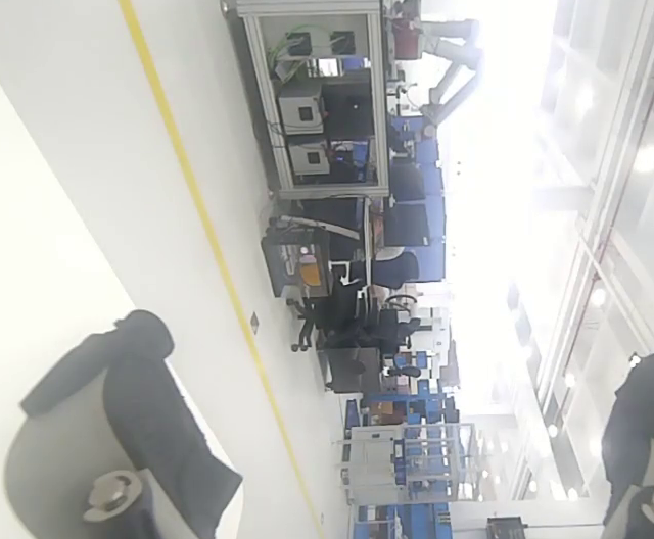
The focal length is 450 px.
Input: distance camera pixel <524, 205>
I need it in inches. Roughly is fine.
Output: 236 inches
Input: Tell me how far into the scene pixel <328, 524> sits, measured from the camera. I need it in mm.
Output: 4673 millimetres
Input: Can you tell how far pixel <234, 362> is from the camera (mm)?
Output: 2692 millimetres
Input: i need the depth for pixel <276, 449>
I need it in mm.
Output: 3260 millimetres
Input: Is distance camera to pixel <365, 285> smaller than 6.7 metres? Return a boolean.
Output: true
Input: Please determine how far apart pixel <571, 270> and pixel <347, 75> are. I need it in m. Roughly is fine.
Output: 4.91 metres
